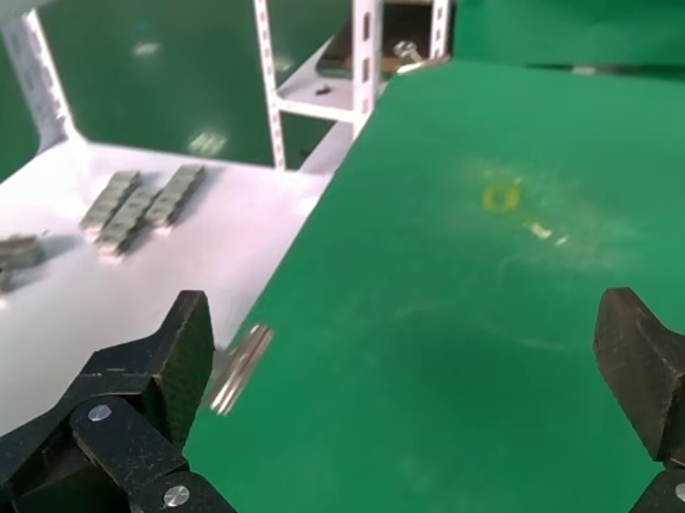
pixel (136, 268) z distance from camera - 0.65 meters
more distant: pixel (173, 229) or pixel (480, 167) - pixel (173, 229)
more remote of pixel (539, 324) and pixel (218, 269) - pixel (218, 269)
pixel (3, 389) depth estimate - 0.54 meters
